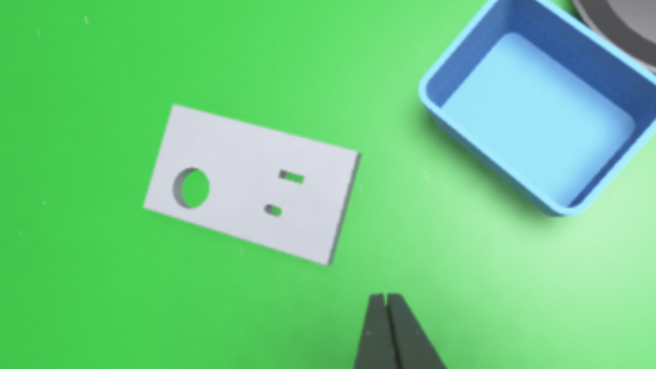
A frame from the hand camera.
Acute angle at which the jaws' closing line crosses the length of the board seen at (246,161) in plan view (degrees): 17°
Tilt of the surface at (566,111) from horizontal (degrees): 0°
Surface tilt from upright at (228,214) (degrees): 90°
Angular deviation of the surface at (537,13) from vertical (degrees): 0°
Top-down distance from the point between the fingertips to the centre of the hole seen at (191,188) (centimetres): 15 centimetres
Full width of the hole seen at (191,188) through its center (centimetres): 2 centimetres
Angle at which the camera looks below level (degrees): 74°
